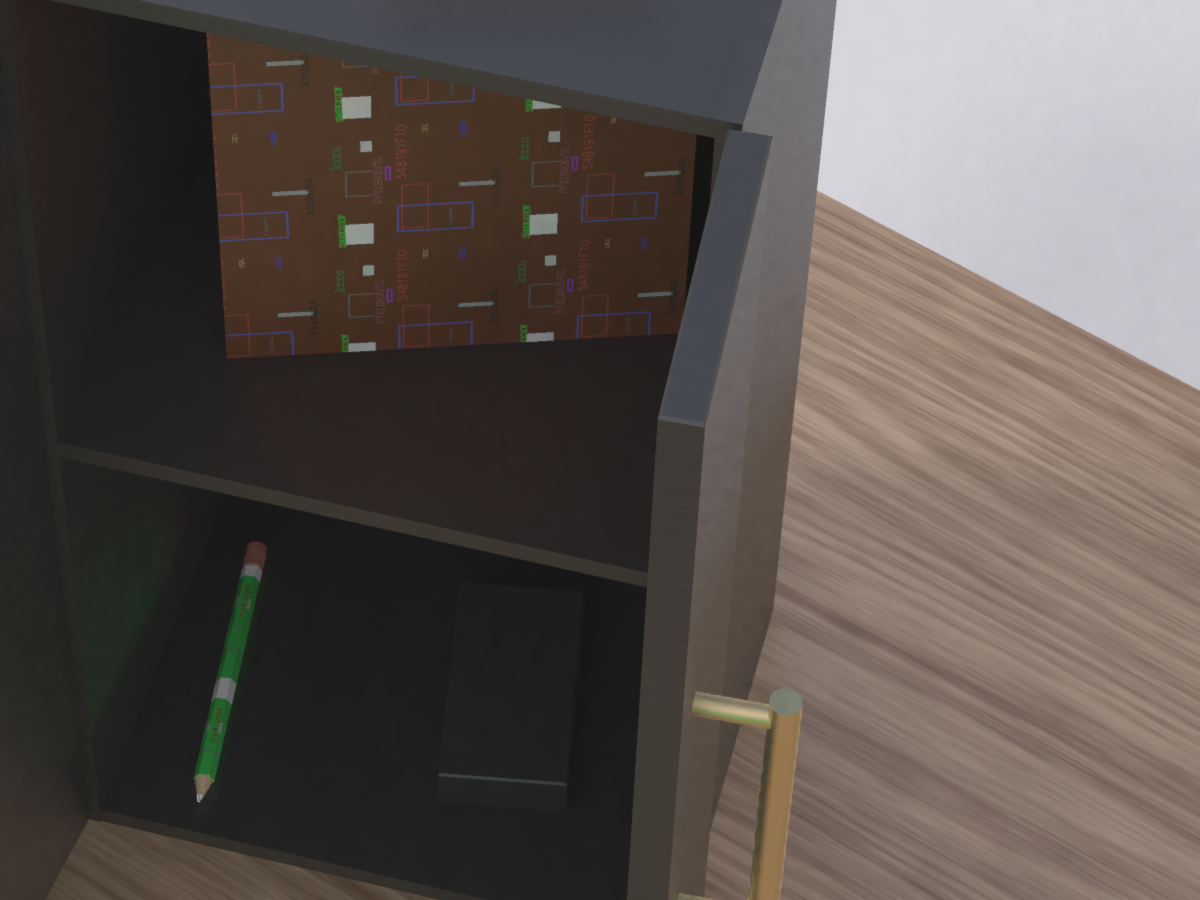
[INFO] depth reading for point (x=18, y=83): 1.37 metres.
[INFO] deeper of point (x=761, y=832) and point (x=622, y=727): Point (x=622, y=727).
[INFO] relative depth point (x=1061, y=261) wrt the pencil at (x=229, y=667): 1.09 metres.
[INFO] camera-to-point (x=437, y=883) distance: 1.68 metres.
